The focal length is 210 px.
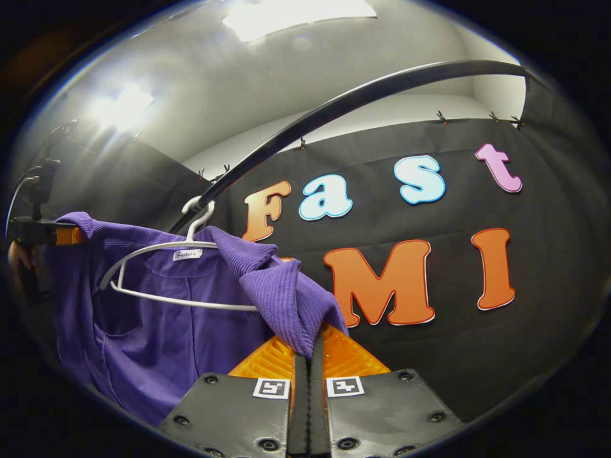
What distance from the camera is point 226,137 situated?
2.21m

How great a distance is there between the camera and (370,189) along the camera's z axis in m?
0.76

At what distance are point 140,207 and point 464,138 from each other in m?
1.81

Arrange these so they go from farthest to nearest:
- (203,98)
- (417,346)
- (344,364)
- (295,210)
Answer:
(203,98), (295,210), (417,346), (344,364)

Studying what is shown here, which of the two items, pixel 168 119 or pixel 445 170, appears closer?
pixel 445 170

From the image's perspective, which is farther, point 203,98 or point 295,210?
point 203,98

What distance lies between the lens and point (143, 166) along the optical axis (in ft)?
3.28

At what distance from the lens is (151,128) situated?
1734 mm

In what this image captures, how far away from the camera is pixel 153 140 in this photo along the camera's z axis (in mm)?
1932

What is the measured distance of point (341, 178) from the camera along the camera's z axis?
84.9 centimetres

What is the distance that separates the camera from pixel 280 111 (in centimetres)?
193.0

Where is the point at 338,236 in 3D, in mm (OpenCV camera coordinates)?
(120, 30, 737)

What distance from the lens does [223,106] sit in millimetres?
1750

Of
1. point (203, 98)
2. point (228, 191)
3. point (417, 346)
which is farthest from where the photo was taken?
point (203, 98)

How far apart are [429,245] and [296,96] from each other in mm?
2070

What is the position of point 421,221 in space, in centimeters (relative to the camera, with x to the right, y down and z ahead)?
(39.7, -3.3, 62.5)

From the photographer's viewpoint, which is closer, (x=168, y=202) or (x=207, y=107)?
(x=168, y=202)

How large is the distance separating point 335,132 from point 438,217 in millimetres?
1394

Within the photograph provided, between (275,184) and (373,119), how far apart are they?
1.29 m

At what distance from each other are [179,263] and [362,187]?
2.347ft

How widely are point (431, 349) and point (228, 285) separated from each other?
0.64 metres

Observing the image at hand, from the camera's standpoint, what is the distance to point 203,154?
7.777 ft

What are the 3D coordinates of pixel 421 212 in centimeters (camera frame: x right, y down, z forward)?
(40.5, -6.9, 63.6)
